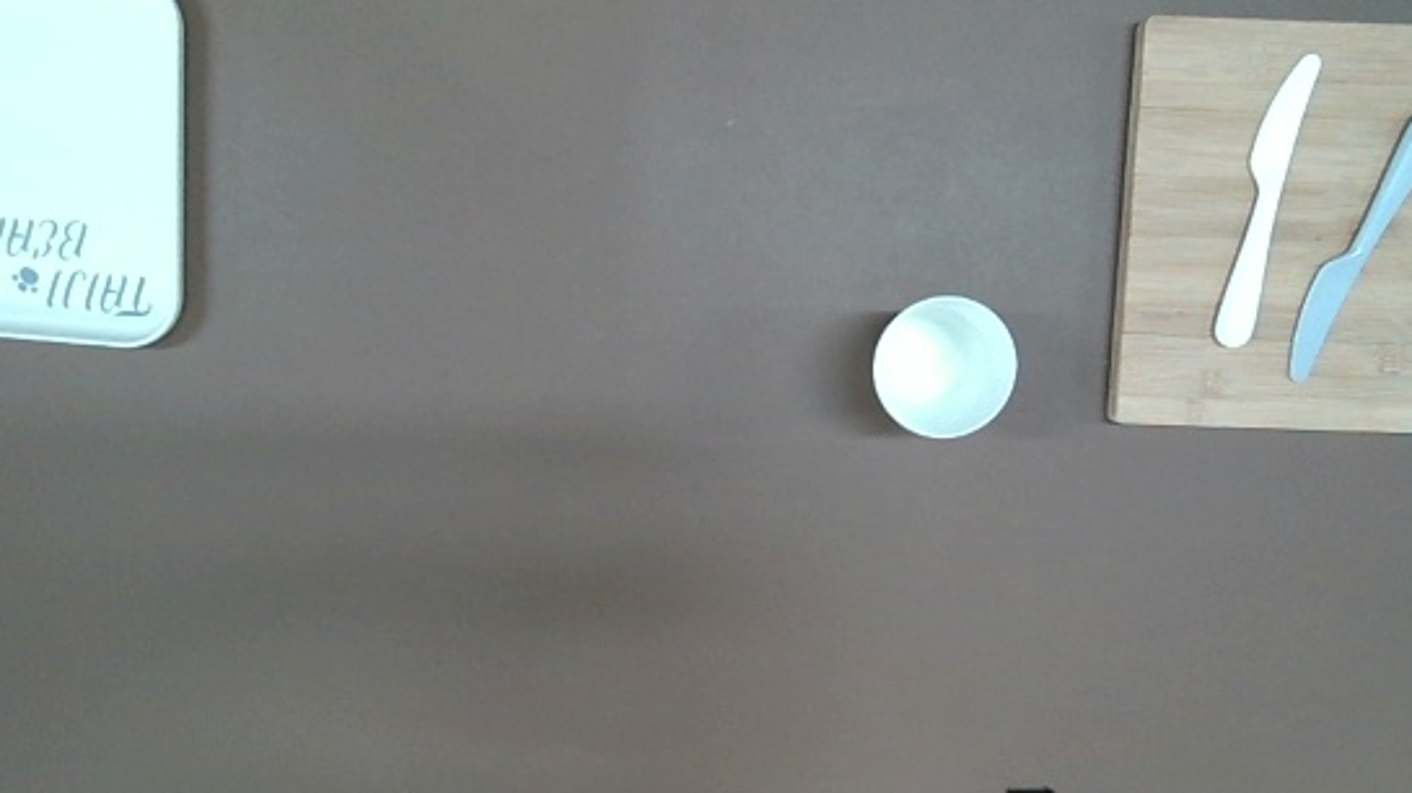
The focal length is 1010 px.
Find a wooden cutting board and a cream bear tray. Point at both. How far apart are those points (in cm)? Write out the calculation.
Wooden cutting board: at (1353, 226), depth: about 59.2 cm
Cream bear tray: at (58, 149), depth: about 58.7 cm
Offset across the image: about 76.9 cm
Depth offset = 59.2 - 58.7 = 0.5 cm
Total distance = sqrt(offset across the image^2 + depth offset^2) = sqrt(76.9^2 + 0.5^2) = 76.9 cm
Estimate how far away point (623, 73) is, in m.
0.59
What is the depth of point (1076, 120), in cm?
59.6
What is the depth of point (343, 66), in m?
0.59
